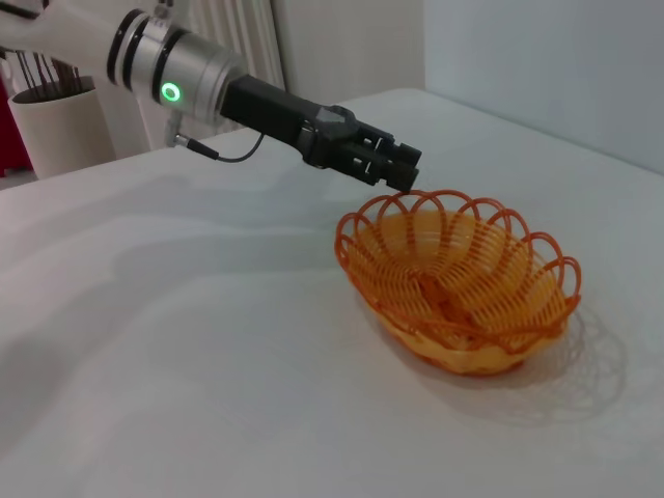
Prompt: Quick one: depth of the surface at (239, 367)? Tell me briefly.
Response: From where the picture was taken, the surface at (239, 367) is about 37.8cm away.

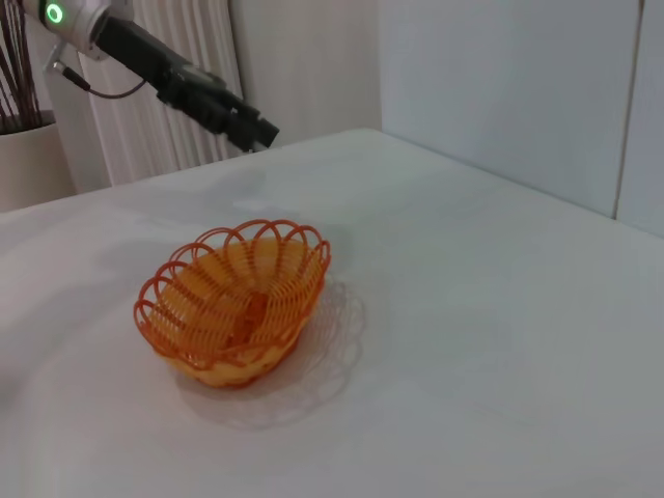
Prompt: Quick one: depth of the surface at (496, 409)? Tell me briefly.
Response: From where the picture was taken, the surface at (496, 409) is about 35.2cm away.

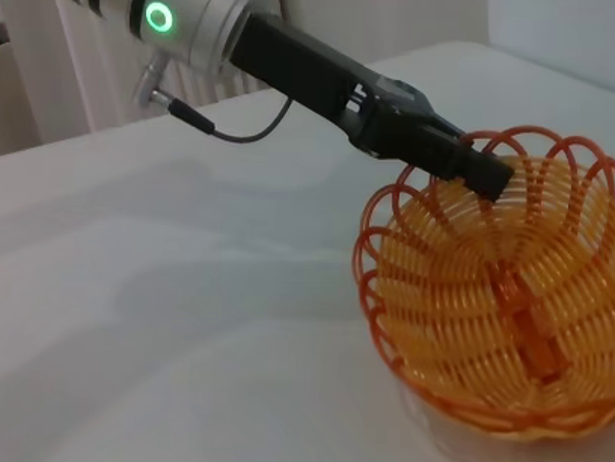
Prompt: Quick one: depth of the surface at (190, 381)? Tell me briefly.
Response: From where the picture was taken, the surface at (190, 381) is about 42.5cm away.

